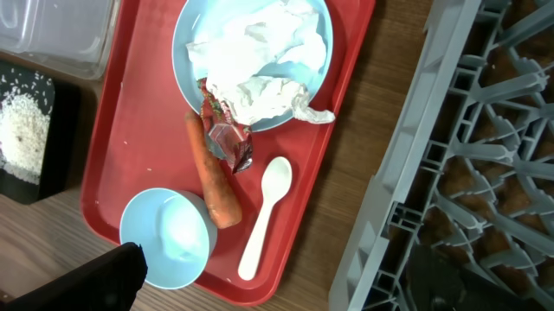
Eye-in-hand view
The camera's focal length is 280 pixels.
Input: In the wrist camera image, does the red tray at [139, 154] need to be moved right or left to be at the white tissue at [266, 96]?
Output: Right
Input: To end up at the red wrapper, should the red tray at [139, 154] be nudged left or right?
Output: Right
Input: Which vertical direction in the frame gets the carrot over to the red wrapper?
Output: Up
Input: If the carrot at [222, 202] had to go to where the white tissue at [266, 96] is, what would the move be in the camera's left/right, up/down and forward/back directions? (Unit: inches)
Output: Right: 1.9 inches; up: 4.4 inches; back: 0.9 inches
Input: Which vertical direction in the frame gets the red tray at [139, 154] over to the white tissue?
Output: Up
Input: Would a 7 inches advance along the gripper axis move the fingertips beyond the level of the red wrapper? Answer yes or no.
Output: No
